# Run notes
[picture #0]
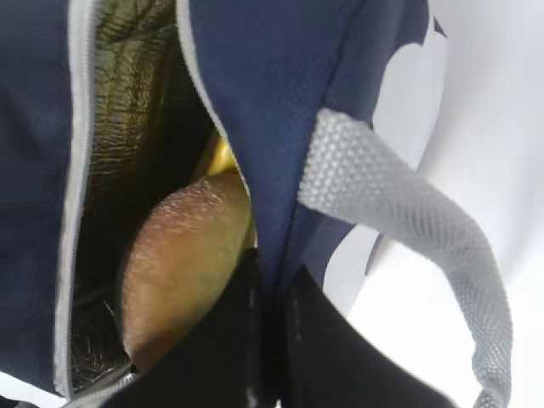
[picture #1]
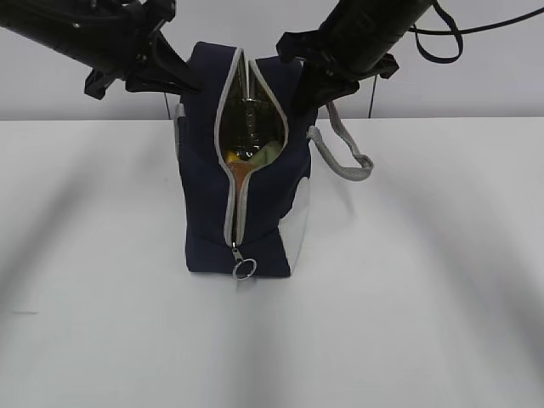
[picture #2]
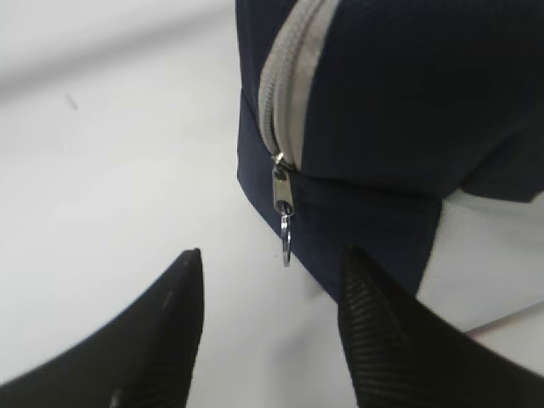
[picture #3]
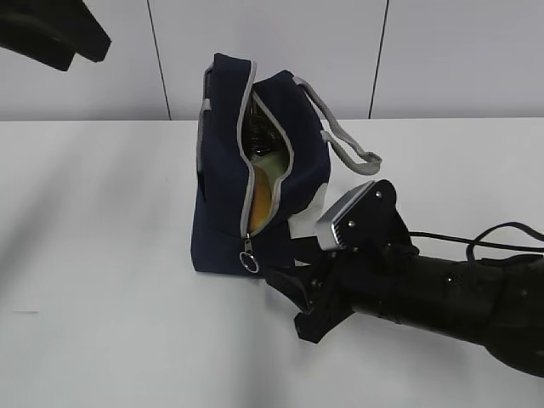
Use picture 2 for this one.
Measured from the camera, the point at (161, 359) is 0.080 m away.
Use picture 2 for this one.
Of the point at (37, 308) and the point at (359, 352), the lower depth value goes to the point at (359, 352).
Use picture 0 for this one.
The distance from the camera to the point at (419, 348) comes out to 0.287 m.
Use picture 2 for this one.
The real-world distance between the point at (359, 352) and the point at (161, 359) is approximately 0.046 m.
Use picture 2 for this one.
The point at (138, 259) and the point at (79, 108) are 0.187 m apart.
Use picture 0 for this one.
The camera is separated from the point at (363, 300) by 0.303 m.
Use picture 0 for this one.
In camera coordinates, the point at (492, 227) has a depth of 0.276 m.
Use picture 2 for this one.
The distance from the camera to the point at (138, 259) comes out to 0.246 m.
